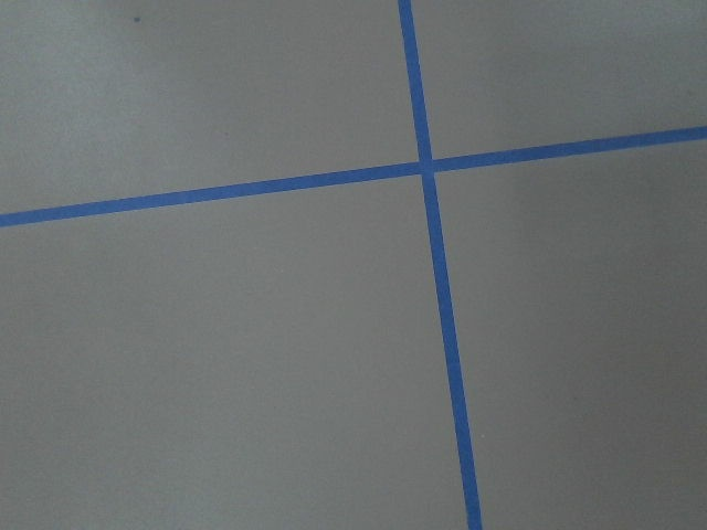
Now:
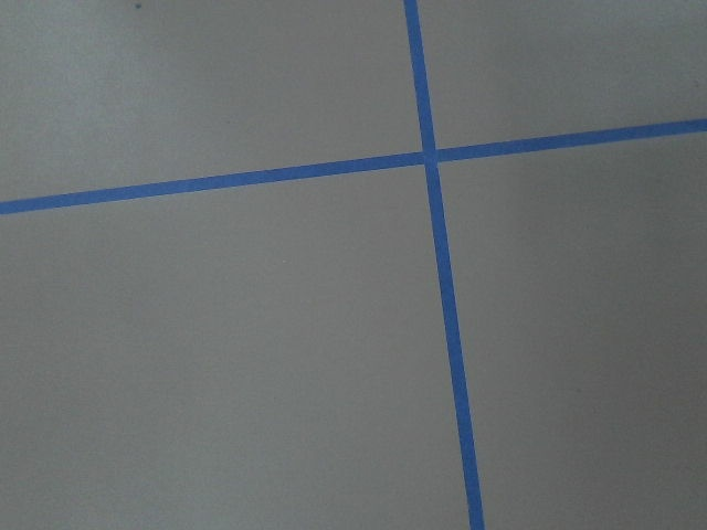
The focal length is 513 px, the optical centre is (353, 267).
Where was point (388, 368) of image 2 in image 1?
[386, 377]
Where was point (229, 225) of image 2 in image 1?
[227, 236]
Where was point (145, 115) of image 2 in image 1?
[143, 127]
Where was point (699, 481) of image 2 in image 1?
[697, 488]
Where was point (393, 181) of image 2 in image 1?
[390, 191]
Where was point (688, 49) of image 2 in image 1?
[681, 58]
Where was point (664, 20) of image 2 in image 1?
[657, 30]
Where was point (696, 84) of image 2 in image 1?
[689, 93]
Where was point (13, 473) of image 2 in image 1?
[14, 484]
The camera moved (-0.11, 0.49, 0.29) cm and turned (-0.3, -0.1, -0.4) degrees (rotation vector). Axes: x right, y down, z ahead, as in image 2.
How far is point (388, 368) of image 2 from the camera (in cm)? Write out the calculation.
In image 1: (386, 377)
Lens distortion: small
Without the rotation = (386, 377) rotated by (0.3, 0.1, 0.4) degrees = (386, 374)
Shift in y = 374 - 368 = 6 px, too small to triangulate
Estimated depth ≈ 37.6 cm
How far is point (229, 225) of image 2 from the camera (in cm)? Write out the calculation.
In image 1: (227, 236)
Lens distortion: small
Without the rotation = (227, 236) rotated by (0.3, 0.1, 0.4) degrees = (228, 232)
Shift in y = 232 - 225 = 7 px, too small to triangulate
Estimated depth ≈ 39.0 cm
